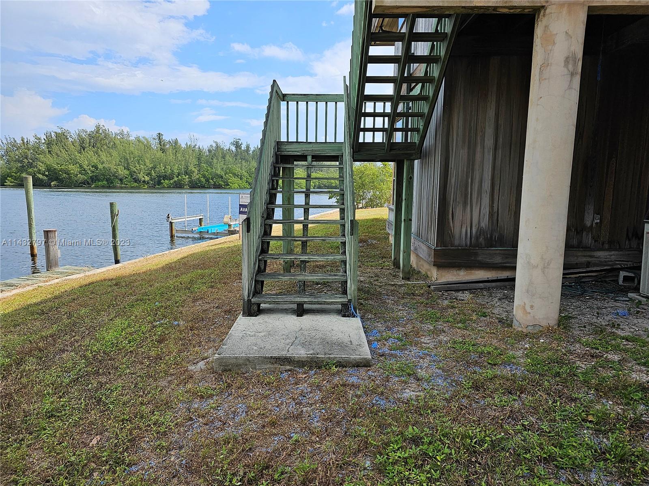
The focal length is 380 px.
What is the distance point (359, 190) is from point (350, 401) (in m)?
23.9

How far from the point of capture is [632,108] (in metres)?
5.41

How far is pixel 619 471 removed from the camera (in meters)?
1.93

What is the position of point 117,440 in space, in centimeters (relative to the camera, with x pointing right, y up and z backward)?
(-127, -121, -233)

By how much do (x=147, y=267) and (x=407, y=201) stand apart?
244 inches

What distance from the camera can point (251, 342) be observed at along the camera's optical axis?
342cm

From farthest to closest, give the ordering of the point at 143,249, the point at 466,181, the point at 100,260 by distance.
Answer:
the point at 143,249 → the point at 100,260 → the point at 466,181

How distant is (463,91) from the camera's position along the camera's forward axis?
5504mm

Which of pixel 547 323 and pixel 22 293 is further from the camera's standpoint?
pixel 22 293

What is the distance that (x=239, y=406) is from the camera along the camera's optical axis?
2648mm

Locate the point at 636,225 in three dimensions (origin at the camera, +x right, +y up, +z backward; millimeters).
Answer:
(4626, 262, -5645)

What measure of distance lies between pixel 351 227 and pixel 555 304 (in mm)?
2165

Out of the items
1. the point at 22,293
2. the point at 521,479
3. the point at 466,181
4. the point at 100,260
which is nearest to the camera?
the point at 521,479

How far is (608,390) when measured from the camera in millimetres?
2662

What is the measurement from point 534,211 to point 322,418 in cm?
271

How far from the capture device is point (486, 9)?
3.53m

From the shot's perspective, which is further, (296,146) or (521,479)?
(296,146)

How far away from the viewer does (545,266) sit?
362 cm

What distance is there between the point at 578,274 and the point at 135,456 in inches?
235

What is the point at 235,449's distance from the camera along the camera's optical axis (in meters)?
2.20

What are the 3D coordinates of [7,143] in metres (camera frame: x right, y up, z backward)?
(-44.36, 13.97, -53.16)

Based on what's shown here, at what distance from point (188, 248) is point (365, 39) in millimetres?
10483

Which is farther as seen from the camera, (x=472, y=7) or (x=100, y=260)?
(x=100, y=260)
